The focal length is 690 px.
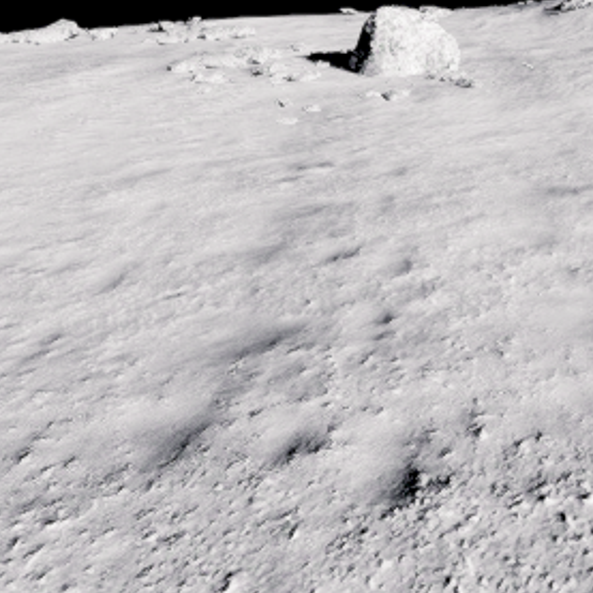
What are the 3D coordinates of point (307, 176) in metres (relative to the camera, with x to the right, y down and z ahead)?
(0.23, -2.40, 13.32)

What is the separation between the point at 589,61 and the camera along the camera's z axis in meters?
21.0

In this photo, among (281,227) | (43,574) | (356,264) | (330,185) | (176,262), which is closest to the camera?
(43,574)

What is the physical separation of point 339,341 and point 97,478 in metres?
2.79

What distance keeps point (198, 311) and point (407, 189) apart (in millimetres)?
4955

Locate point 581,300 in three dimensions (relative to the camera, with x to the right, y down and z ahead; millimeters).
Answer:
(3313, 21, 7878)

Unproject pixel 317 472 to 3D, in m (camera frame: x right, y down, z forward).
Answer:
(0.21, 1.37, 6.06)

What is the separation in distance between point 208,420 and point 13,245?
659 cm

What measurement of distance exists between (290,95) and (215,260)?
10203 millimetres

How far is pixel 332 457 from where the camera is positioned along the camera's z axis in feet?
20.3

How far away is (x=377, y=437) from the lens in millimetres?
6313

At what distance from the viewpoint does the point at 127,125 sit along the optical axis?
17.6 metres

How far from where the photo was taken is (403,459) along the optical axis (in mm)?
6002

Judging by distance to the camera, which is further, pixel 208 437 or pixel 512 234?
pixel 512 234

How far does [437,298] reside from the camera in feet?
27.8

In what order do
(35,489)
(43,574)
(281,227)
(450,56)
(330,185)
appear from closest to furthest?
(43,574)
(35,489)
(281,227)
(330,185)
(450,56)

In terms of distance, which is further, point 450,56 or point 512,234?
point 450,56

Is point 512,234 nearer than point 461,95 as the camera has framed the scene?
Yes

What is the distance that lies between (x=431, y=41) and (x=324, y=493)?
18.0 m

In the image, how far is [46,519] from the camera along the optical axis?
6.17m

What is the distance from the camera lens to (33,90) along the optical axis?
21.3 metres

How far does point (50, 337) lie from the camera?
9.13 metres

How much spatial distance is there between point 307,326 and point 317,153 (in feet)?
23.3
